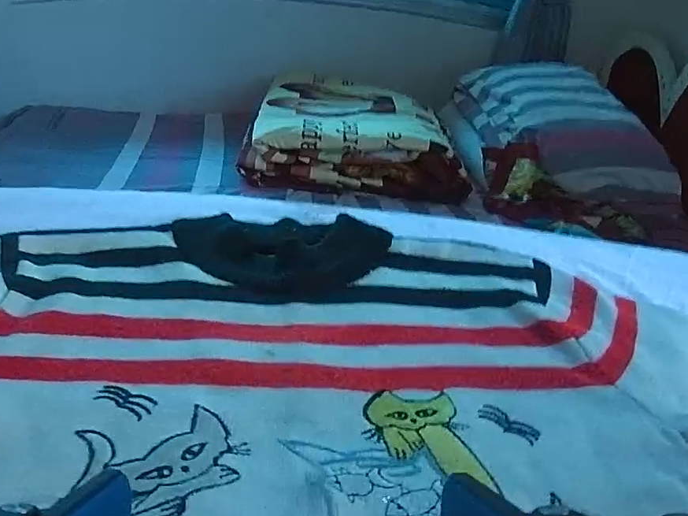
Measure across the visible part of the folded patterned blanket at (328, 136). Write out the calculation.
Physical span ≈ 44.3 cm
Edges: (250, 129), (453, 149)
Span in the image = √((453 - 250)² + (149 - 129)²) = 204 px
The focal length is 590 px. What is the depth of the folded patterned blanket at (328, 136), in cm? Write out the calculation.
Depth = focal length × physical span / span in the image = 590 × 44.3 / 204 = 128.1 cm
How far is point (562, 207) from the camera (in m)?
1.208
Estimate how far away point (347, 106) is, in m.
1.364
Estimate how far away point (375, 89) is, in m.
1.544
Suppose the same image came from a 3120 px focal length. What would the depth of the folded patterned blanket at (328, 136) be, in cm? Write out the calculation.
Depth = focal length × physical span / span in the image = 3120 × 44.3 / 204 = 677.5 cm
